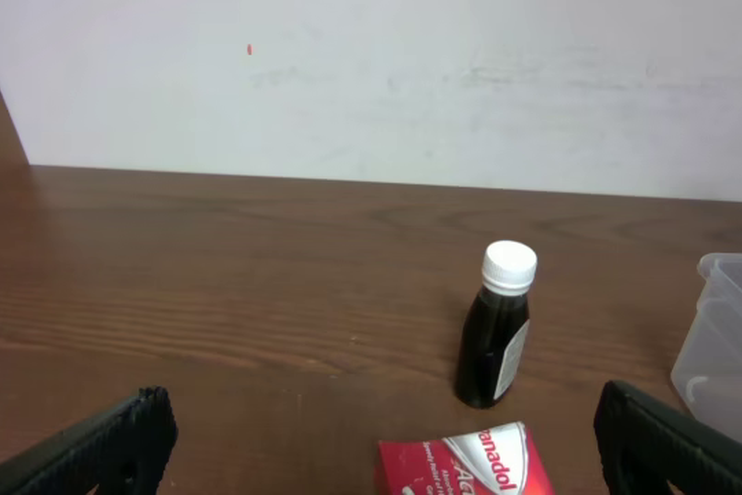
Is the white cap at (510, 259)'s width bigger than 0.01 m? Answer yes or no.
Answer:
Yes
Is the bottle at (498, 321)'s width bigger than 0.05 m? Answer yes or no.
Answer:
No
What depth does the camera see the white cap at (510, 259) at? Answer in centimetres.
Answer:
25.6 cm
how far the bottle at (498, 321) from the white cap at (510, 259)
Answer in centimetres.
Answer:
3.9 cm
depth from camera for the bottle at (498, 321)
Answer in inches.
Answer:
10.5 in
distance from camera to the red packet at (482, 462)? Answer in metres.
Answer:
0.229 m
